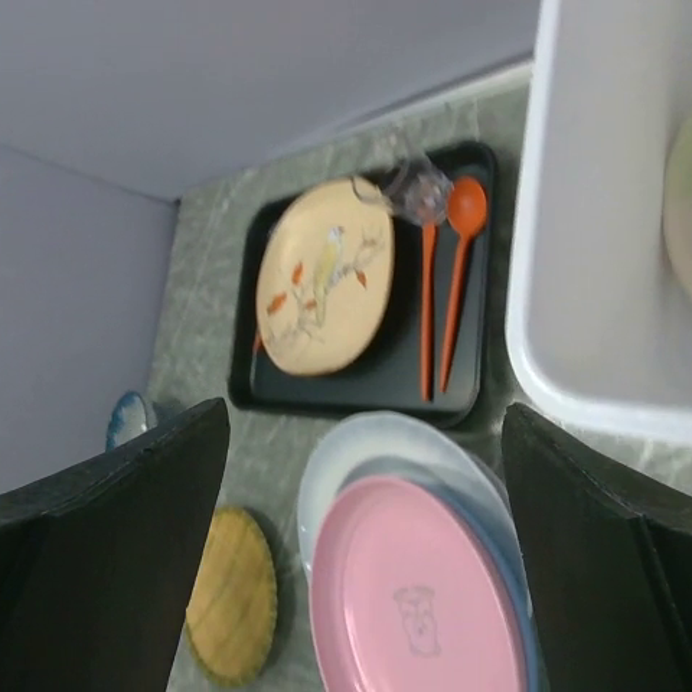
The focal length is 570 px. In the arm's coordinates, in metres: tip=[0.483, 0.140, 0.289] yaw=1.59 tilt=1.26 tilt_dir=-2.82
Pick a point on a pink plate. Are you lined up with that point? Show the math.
Pink plate: at (410, 606)
Spot straight below the gripper: (683, 462)
Error right in the image ≈ -0.163 m
Error up in the image ≈ -0.091 m
Image right, in the arm's axes = (cos(yaw), sin(yaw)) = (cos(1.59), sin(1.59)) = (-0.019, 1.000)
Image up, in the arm's axes = (-sin(yaw), cos(yaw)) = (-1.000, -0.019)
Move = error right · image right + error up · image up = -0.163 · (-0.019, 1.000) + (-0.091) · (-1.000, -0.019) = (0.094, -0.161) m
Goal = tip + move = (0.483, 0.140) + (0.094, -0.161) = (0.577, -0.021) m
Length of the move = √(0.094² + (-0.161)²) = 0.186 m
Lined up (within 0.02 m)? 0.186 ≥ 0.02, so no
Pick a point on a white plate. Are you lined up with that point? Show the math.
White plate: at (378, 438)
Spot straight below the gripper: (683, 462)
Error right in the image ≈ -0.173 m
Error up in the image ≈ 0.019 m
Image right, in the arm's axes = (cos(yaw), sin(yaw)) = (cos(1.59), sin(1.59)) = (-0.019, 1.000)
Image up, in the arm's axes = (-sin(yaw), cos(yaw)) = (-1.000, -0.019)
Move = error right · image right + error up · image up = -0.173 · (-0.019, 1.000) + 0.019 · (-1.000, -0.019) = (-0.016, -0.173) m
Goal = tip + move = (0.483, 0.140) + (-0.016, -0.173) = (0.467, -0.033) m
Length of the move = √((-0.016)² + (-0.173)²) = 0.174 m
Lined up (within 0.02 m)? 0.174 ≥ 0.02, so no
